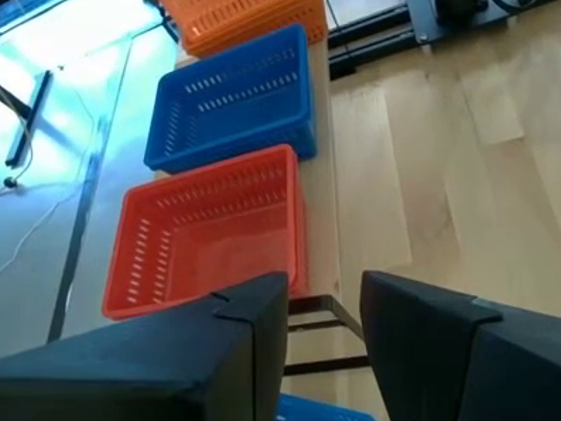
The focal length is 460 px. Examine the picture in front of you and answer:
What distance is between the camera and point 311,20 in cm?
46.4

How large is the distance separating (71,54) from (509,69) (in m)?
3.232

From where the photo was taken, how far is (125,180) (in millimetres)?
2152

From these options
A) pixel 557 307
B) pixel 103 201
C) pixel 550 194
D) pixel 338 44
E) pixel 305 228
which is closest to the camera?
pixel 305 228

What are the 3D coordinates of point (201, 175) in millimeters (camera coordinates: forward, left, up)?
(379, 65, 29)

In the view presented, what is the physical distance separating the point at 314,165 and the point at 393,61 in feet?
1.070

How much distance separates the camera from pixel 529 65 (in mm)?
546

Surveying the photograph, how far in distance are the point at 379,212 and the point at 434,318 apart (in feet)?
1.542

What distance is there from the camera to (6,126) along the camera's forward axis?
2.967 m

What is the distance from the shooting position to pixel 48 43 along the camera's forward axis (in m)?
3.306

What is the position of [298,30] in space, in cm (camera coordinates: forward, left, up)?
(40.0, -1.6, 15.7)

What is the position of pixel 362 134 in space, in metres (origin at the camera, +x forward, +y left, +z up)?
(0.599, -0.107, 0.099)

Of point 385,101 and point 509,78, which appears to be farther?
point 385,101

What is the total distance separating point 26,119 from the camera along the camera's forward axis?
2838 millimetres

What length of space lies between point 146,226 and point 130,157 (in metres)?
1.955

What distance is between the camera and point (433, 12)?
24.30 inches

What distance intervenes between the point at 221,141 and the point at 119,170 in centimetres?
197.9

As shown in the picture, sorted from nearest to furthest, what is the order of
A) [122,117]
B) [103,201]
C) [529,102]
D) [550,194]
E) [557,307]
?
[557,307]
[550,194]
[529,102]
[103,201]
[122,117]

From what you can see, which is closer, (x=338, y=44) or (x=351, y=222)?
(x=351, y=222)

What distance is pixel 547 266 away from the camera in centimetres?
42.6

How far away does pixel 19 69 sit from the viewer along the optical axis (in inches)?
130.27

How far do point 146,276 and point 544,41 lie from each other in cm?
53.6

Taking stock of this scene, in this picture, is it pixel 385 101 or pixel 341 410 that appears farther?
pixel 385 101
